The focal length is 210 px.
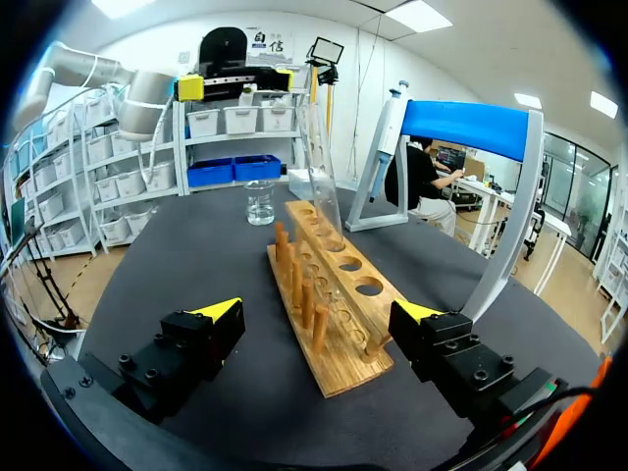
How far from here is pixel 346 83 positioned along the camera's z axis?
2.129 m

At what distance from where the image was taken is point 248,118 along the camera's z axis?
145.8 centimetres

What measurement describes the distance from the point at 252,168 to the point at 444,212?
1.671m

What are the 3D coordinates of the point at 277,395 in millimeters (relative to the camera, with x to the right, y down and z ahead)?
(-35, 142, 131)

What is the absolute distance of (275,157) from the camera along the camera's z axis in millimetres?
2044

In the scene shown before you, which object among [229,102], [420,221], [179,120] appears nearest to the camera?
[420,221]

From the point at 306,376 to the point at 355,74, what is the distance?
2.947 metres

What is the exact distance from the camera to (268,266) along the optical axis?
0.300m

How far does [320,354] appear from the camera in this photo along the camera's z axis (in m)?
0.161

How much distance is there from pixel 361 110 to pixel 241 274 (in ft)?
8.927

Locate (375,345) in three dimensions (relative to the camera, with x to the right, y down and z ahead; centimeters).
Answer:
(4.4, 8.9, 13.7)

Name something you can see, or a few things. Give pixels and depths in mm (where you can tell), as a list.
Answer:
- pipette (390, 126): 294 mm
- glass beaker (259, 202)
- wooden rack (331, 306)
- clear test tube (323, 186)

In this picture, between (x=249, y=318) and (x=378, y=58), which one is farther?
(x=378, y=58)

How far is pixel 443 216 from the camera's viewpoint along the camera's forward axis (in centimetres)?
151.2

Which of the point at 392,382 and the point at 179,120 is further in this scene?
the point at 179,120

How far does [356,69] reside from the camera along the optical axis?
207.6cm

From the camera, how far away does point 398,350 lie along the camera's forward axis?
0.574ft

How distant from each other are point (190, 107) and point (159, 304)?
216.0 centimetres
